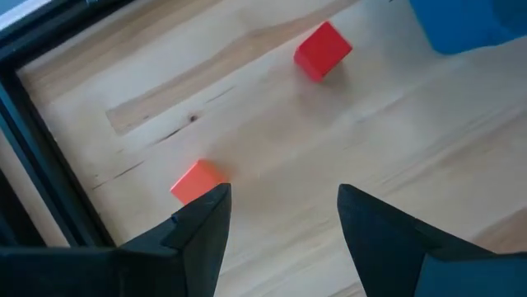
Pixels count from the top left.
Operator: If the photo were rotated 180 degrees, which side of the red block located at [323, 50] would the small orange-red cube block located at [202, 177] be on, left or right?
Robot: right
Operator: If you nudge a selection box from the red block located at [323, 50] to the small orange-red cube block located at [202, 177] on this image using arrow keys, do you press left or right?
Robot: left
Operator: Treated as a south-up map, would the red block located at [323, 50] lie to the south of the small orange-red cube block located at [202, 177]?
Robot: yes
